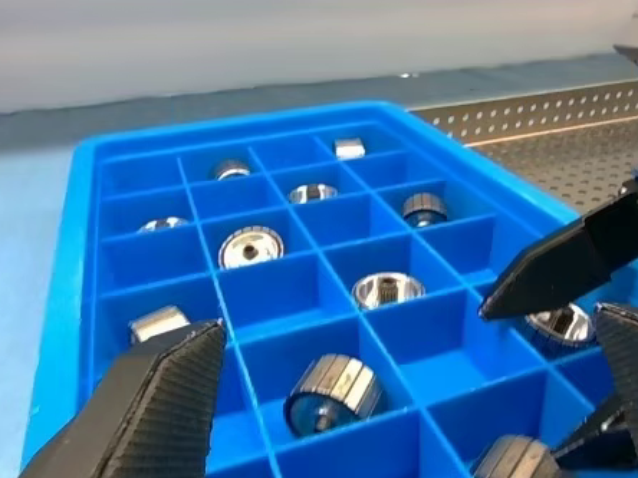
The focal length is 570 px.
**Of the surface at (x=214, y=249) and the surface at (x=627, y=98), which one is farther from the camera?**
The surface at (x=627, y=98) lies farther out.

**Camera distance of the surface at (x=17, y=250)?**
The surface at (x=17, y=250) sits about 0.416 meters away.

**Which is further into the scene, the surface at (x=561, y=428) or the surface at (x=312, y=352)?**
Probably the surface at (x=312, y=352).

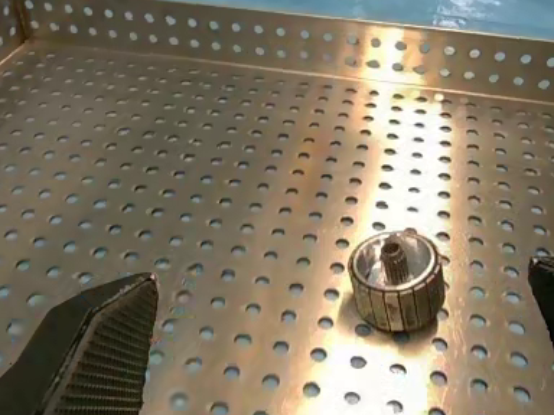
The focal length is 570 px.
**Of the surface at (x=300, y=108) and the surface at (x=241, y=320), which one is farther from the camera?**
The surface at (x=300, y=108) lies farther out.

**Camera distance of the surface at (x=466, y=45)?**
The surface at (x=466, y=45) sits about 0.341 meters away.

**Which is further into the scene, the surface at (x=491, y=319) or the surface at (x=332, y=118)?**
Probably the surface at (x=332, y=118).

